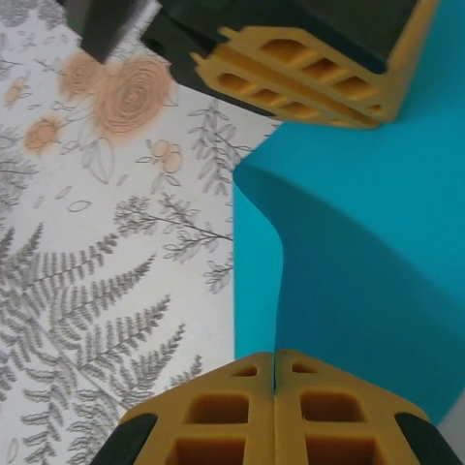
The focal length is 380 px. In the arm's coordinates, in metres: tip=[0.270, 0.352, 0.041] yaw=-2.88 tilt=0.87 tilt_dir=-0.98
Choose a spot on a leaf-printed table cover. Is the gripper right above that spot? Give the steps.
Leaf-printed table cover: at (98, 167)
Where the gripper would land: (304, 370)
Gap right in the picture ~ -0.093 m
Gap up in the picture ~ 0.088 m
Picture right, in the arm's axes = (cos(yaw), sin(yaw)) = (cos(-2.88), sin(-2.88)) = (-0.966, -0.259)
Picture up, in the arm's axes = (-sin(yaw), cos(yaw)) = (0.259, -0.966)
Move = gap right * picture right + gap up * picture up = -0.093 * (-0.966, -0.259) + 0.088 * (0.259, -0.966) = (0.113, -0.061) m
Goal = tip + move = (0.270, 0.352) + (0.113, -0.061) = (0.383, 0.291) m
Distance to move = sqrt(0.113**2 + (-0.061)**2) = 0.128 m
Lined up (within 0.02 m)? 0.128 >= 0.02, so no
